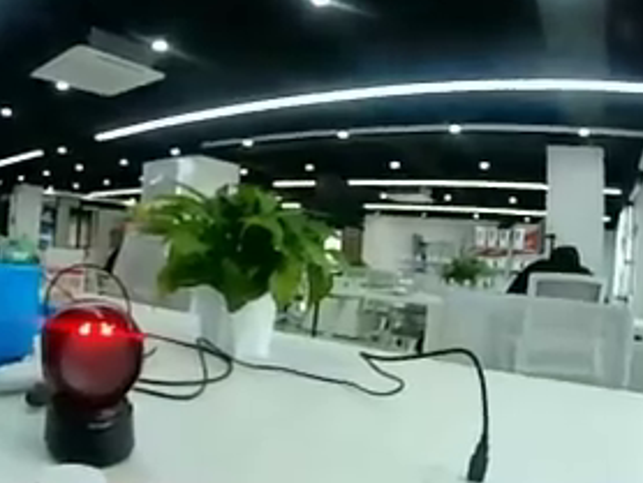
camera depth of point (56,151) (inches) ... 194.5
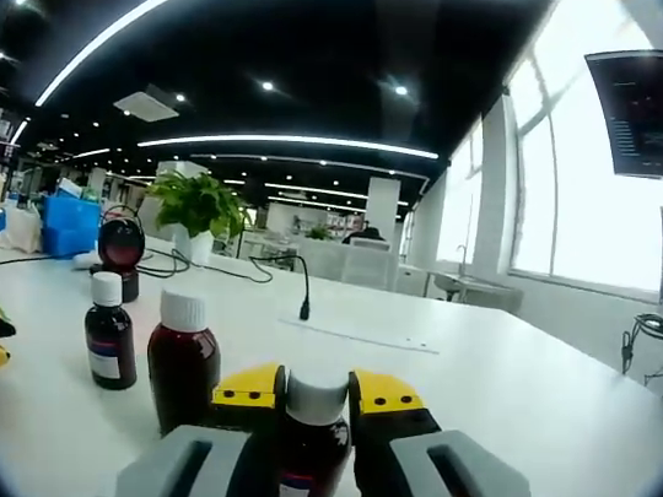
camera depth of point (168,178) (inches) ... 28.9
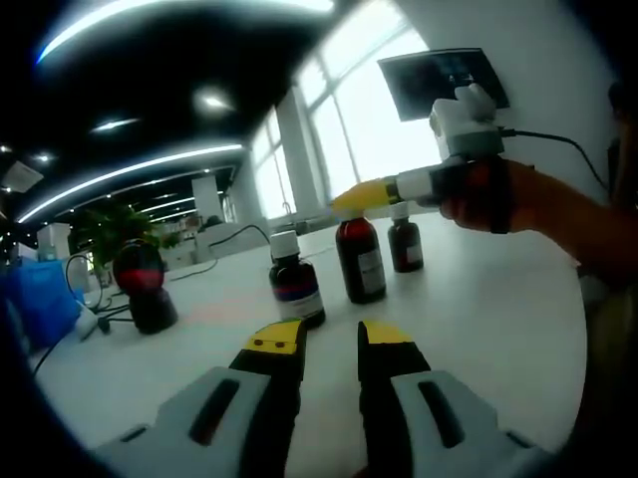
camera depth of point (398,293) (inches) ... 10.2
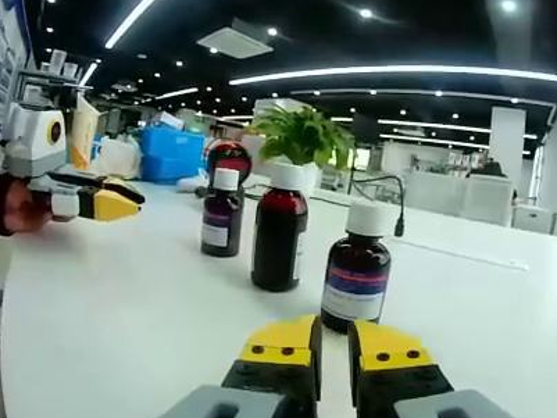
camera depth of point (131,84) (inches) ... 229.0
